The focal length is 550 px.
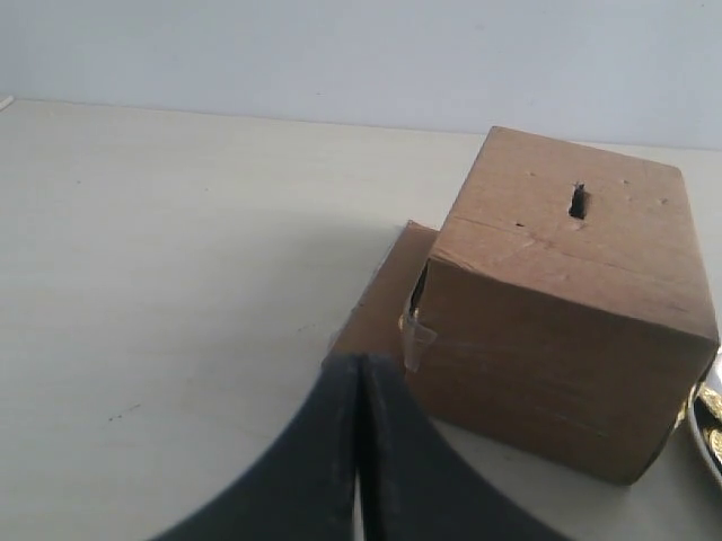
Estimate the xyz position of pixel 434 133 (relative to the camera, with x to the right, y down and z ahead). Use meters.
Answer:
(0.091, -0.133, 0.660)

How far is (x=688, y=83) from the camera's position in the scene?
2.067 feet

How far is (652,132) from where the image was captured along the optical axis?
670mm

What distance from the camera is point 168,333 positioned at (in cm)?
35.9

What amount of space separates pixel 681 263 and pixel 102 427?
31.6 centimetres

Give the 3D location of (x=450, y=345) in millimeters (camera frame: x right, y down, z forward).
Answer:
(48, 52, 290)

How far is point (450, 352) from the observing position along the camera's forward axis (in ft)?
0.958

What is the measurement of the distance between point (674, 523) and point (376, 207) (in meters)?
0.320

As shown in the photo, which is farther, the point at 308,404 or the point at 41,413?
the point at 41,413

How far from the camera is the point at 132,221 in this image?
0.459 meters

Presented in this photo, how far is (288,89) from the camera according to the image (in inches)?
24.98

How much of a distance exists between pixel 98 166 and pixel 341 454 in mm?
522

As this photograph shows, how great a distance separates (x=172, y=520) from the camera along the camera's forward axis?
263 millimetres

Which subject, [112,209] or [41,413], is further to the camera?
[112,209]

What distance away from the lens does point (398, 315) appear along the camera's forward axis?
0.383 metres

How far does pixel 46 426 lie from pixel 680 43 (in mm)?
670

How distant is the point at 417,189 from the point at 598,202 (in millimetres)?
228

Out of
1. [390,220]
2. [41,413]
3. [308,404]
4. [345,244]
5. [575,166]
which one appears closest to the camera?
[308,404]

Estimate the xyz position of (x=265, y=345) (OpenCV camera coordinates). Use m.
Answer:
(-0.060, 0.064, 0.357)

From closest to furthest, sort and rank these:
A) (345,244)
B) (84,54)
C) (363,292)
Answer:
(363,292) < (345,244) < (84,54)

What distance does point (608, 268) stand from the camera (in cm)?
27.8

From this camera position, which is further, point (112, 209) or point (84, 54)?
point (84, 54)

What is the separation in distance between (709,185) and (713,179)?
0.061 feet
